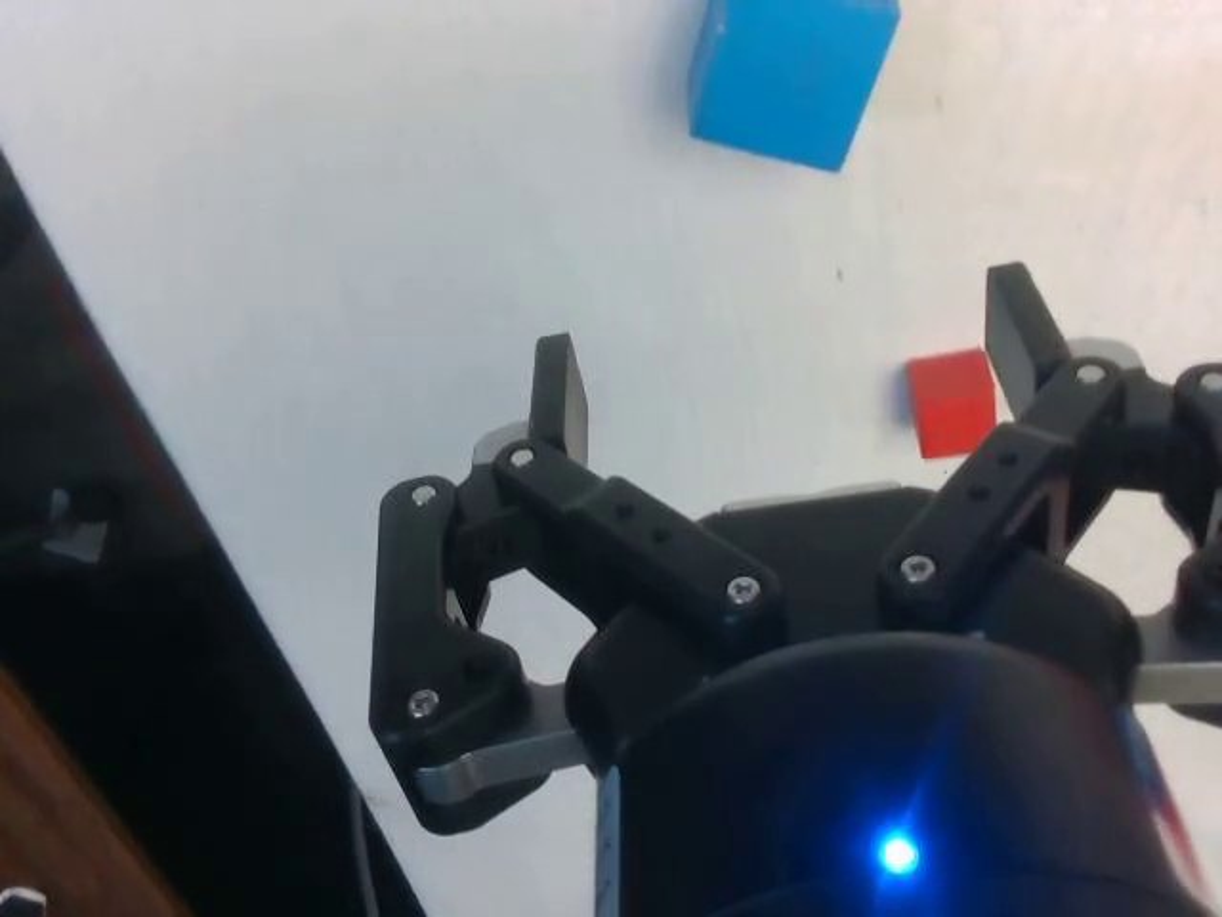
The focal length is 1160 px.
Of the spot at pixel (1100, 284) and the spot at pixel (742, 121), the spot at pixel (1100, 284) is lower.
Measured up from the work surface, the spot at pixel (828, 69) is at 50 mm.
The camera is 386 mm above the work surface.
